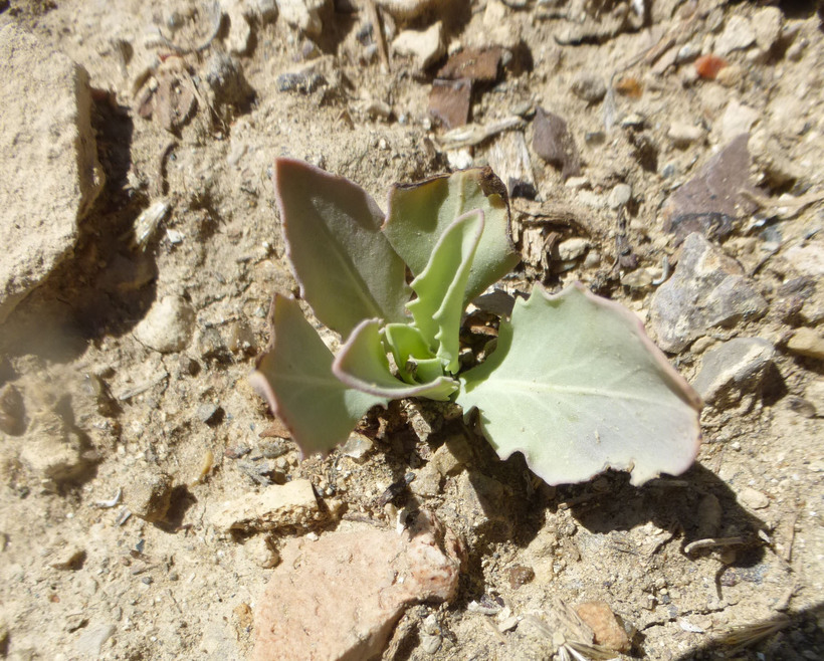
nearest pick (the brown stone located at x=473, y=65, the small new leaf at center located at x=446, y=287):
the small new leaf at center
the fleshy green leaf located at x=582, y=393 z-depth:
5 in
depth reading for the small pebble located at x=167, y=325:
6 in
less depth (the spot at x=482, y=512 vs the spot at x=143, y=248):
the spot at x=482, y=512
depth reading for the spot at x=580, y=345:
4 in
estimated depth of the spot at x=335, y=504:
5 in
